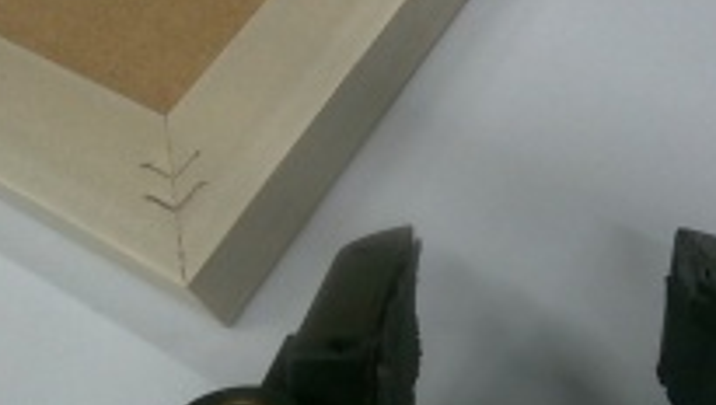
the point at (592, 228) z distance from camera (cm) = 12.7
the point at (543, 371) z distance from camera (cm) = 11.6
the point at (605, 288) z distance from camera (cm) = 12.1
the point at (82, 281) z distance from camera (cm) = 14.1
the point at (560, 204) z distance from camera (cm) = 13.0
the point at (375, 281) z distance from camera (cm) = 8.6
